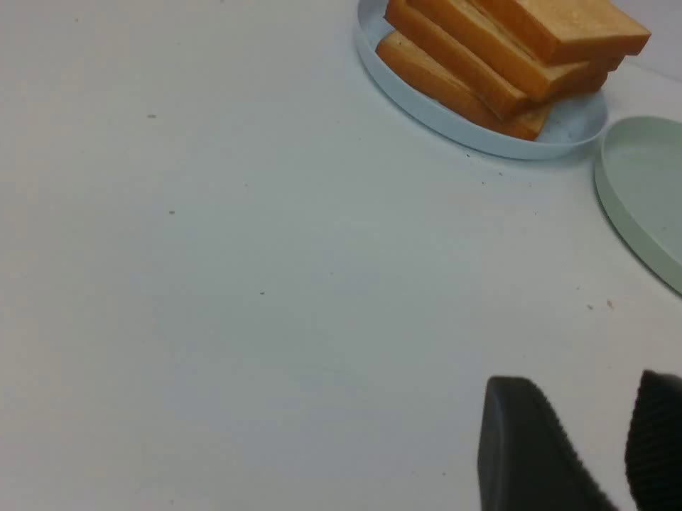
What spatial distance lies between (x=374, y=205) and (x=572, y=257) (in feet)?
0.382

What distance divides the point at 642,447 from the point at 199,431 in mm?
149

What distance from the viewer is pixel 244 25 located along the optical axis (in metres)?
0.410

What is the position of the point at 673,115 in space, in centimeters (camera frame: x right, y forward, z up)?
(27.3, 53.2, 11.5)

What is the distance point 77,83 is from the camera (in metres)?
0.322

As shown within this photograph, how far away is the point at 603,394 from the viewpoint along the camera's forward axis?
294mm

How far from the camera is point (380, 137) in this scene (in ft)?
1.233

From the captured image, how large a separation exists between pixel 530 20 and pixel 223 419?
28.4 centimetres

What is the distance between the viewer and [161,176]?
0.975 ft

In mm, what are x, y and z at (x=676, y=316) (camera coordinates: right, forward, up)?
(182, 350, -33)

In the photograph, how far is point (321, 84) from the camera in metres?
0.393

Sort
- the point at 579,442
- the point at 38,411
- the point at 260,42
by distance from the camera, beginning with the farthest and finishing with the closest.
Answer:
the point at 260,42 → the point at 579,442 → the point at 38,411

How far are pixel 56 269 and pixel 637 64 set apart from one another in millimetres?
527

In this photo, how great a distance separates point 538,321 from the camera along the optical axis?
0.313 meters

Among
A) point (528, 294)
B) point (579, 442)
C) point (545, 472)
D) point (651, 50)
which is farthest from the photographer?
point (651, 50)

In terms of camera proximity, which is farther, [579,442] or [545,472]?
[579,442]

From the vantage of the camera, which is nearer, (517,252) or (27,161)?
(27,161)

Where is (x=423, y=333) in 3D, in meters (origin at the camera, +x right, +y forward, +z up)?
(0.037, 0.284, -0.035)

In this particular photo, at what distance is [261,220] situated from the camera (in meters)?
0.299

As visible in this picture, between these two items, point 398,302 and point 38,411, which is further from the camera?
point 398,302

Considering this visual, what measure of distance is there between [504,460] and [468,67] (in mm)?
346

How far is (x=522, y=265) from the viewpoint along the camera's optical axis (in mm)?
338

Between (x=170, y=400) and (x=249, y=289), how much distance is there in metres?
0.061
